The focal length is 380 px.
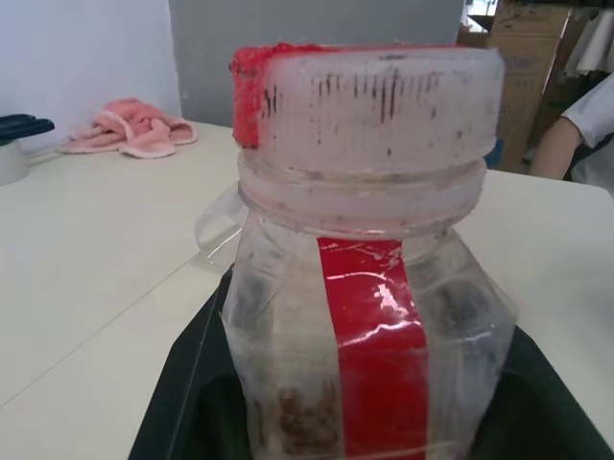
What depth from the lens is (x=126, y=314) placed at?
10.91 inches

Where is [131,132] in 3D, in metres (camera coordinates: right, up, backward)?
(-0.274, 0.156, -0.589)

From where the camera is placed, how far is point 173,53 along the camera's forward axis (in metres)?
0.777

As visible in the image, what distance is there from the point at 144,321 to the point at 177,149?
0.409 m

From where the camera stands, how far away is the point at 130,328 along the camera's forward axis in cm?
26.6

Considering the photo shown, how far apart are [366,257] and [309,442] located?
0.031 meters

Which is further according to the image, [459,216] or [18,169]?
[18,169]

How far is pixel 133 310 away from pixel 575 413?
284 mm

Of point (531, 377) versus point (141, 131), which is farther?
point (141, 131)

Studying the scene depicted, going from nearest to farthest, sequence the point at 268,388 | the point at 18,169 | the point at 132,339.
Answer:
the point at 268,388 < the point at 132,339 < the point at 18,169

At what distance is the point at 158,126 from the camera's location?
609 millimetres

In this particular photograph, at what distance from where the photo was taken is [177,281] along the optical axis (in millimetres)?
312

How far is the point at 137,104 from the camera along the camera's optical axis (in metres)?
0.626

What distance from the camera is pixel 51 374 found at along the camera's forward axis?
0.230 metres

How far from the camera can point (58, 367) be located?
23.5 centimetres

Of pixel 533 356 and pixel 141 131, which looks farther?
pixel 141 131

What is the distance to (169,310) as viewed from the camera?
0.283 m

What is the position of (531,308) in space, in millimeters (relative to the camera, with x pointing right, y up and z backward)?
(171, -58, -285)

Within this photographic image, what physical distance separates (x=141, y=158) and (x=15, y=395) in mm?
422

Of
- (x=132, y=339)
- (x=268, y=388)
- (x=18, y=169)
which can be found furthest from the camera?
(x=18, y=169)

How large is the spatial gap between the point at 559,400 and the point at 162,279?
30.2cm

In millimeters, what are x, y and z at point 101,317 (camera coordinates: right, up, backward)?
(-150, -63, -274)

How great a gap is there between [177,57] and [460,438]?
0.879m
